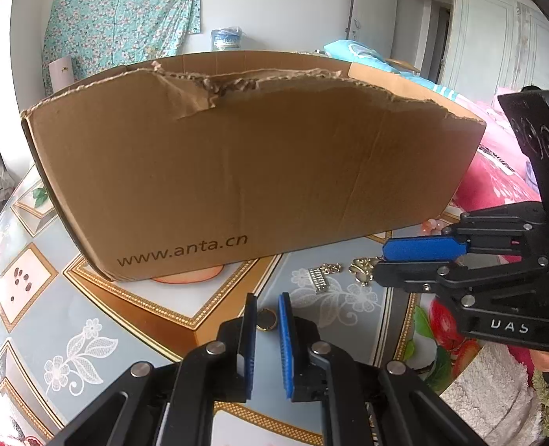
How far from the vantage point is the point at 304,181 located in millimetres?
117

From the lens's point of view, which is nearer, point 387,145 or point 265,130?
point 265,130

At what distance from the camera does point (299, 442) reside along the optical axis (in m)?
0.074

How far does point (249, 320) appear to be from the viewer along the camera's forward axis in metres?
0.093

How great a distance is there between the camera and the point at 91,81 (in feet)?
0.396

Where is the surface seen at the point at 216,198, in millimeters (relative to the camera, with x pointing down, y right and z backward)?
(-11, -26, -106)

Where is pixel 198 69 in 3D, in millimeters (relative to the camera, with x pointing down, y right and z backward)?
(-179, -84, -229)

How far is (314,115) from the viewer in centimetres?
9.3

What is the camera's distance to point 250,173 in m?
0.104

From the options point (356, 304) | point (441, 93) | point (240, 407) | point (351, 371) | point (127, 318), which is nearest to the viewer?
point (351, 371)

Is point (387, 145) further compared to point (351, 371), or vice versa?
point (387, 145)

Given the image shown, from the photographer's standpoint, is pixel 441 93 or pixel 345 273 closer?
pixel 345 273

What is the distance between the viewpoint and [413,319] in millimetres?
127

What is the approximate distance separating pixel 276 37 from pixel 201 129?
7.941 feet

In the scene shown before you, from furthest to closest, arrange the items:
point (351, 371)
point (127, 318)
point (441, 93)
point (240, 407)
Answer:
point (441, 93)
point (127, 318)
point (240, 407)
point (351, 371)

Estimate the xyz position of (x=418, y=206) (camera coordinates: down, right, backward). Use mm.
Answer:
(-16, 118, -174)

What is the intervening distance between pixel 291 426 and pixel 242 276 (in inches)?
3.52

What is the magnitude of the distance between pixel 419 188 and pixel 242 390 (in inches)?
6.72

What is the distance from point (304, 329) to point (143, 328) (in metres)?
0.086

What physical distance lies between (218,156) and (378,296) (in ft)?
0.404

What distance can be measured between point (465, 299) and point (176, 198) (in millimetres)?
146

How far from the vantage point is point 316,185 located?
12.2 centimetres

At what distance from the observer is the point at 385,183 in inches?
5.50
